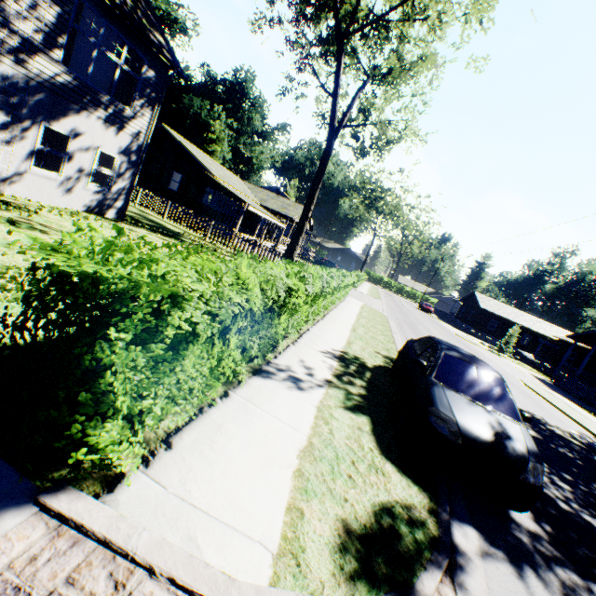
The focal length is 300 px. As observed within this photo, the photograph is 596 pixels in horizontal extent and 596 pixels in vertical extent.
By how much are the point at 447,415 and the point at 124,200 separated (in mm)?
14744

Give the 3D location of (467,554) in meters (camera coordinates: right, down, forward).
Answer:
(1.87, 2.82, 3.27)

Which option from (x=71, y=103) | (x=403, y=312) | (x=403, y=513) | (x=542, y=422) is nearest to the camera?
(x=403, y=513)

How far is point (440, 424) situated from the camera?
14.7 ft

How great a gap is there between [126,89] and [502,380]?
15.7 metres

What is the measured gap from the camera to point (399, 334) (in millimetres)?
16203

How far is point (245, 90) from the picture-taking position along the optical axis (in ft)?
203

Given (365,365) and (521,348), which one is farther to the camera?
(521,348)

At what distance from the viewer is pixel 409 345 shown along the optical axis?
7863 millimetres

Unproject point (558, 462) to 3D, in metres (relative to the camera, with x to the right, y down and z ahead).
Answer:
(6.49, 4.10, 7.43)

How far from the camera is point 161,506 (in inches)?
91.4

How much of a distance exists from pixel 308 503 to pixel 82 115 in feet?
44.3

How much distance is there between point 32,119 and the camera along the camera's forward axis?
30.0 ft

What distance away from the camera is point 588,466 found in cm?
816

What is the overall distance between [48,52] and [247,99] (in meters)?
62.2

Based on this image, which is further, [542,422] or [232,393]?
[542,422]

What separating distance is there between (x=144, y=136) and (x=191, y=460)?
1433 centimetres

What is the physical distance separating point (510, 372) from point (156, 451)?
80.3 ft

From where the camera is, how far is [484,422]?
4578mm

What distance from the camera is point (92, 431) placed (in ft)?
6.65

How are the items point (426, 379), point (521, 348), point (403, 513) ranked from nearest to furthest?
1. point (403, 513)
2. point (426, 379)
3. point (521, 348)

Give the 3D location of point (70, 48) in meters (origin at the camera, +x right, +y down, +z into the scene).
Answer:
(-7.29, -7.98, 9.55)
